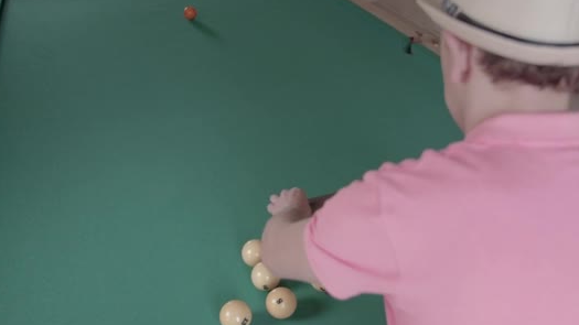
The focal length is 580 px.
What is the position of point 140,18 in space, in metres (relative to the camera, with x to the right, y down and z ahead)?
(-0.70, -0.68, 2.75)

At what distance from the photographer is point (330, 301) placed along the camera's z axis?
137cm

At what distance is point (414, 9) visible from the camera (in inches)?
182

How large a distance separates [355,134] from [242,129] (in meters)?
0.39

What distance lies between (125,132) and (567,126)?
149cm

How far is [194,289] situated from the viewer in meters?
1.38

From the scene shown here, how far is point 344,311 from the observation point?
135 cm

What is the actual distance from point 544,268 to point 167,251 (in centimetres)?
99

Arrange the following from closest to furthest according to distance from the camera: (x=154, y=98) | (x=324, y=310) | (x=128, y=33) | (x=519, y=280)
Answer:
1. (x=519, y=280)
2. (x=324, y=310)
3. (x=154, y=98)
4. (x=128, y=33)

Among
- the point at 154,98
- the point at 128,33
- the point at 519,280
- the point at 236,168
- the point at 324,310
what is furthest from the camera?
the point at 128,33

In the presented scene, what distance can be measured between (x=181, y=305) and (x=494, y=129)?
0.85 metres

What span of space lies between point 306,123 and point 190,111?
42 centimetres

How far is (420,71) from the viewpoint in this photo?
2.33 m

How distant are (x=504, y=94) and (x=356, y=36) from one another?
1.84 m

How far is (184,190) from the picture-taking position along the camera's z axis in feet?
5.59

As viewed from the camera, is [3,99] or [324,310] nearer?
[324,310]

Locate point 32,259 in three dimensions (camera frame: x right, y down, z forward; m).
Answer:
(-0.63, 0.24, 1.44)

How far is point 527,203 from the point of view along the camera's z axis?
707 mm

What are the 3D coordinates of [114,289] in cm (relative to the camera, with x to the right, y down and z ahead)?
(-41, 30, 138)

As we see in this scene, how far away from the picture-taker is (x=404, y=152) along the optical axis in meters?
1.88

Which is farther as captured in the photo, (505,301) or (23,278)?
(23,278)

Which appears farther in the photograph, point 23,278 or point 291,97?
point 291,97

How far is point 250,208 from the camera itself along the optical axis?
164 centimetres
